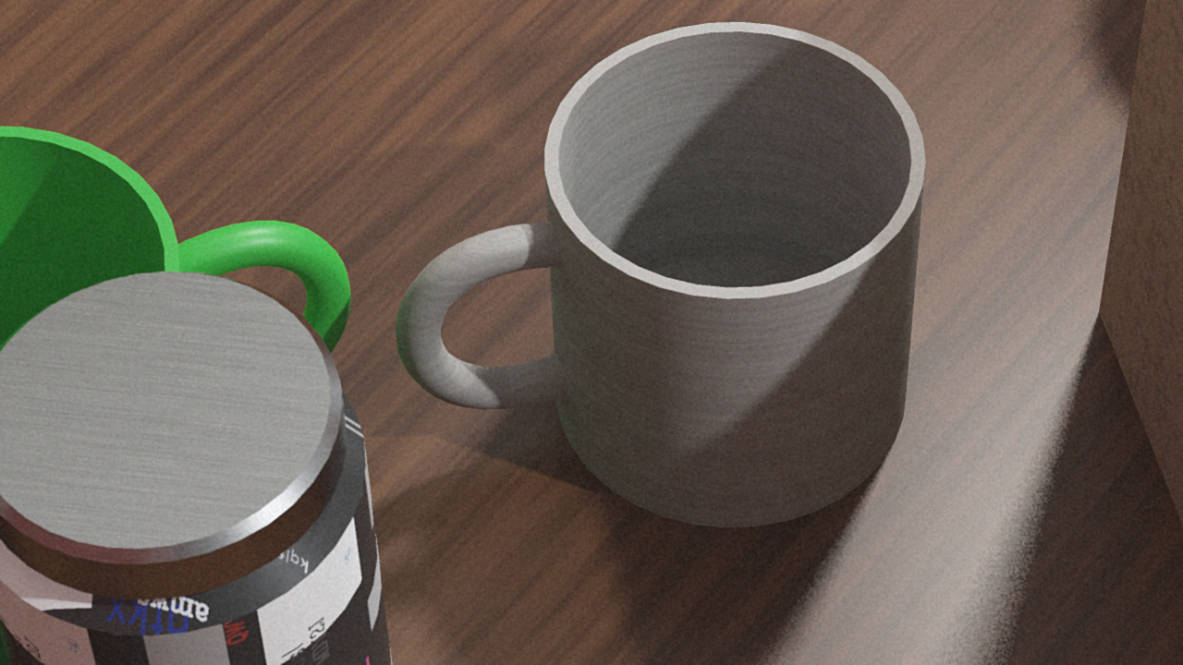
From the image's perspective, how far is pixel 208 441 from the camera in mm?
582

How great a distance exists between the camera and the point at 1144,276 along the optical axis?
2.336ft

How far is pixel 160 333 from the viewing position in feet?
1.965

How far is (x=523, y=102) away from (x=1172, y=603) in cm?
21.6

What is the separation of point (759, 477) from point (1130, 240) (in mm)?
102

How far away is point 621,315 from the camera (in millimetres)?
673

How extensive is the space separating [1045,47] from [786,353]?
179 mm

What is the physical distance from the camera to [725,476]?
0.702 meters

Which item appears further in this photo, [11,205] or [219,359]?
[11,205]

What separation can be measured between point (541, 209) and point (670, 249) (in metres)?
0.040

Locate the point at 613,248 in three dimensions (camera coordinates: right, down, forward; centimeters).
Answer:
(0.5, -2.0, 74.5)

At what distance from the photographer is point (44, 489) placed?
57.6cm

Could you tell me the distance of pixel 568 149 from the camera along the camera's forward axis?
0.698 meters

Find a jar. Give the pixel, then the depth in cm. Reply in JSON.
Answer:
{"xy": [182, 484], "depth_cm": 57.6}

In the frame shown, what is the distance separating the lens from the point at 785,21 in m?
0.822

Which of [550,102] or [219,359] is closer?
[219,359]

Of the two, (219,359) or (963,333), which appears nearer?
(219,359)

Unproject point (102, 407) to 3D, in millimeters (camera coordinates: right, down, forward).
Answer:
(-91, 14, 588)
